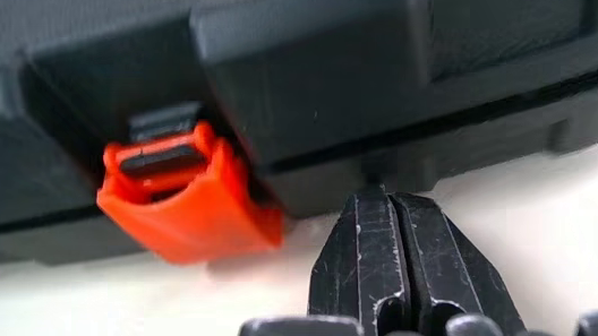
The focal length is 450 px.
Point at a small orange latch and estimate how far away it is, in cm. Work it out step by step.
Pixel: (180, 201)
Endpoints: (110, 217), (251, 181)
Size in pixels = √((251 − 110)² + (217 − 181)²) = 146 px
Physical size ≈ 2.7 cm
Depth = focal length × physical size / size in pixels = 450 × 2.7 / 146 = 8.3 cm
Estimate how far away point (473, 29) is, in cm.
6.9
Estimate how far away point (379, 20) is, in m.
0.07
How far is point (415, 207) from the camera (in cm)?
8.4
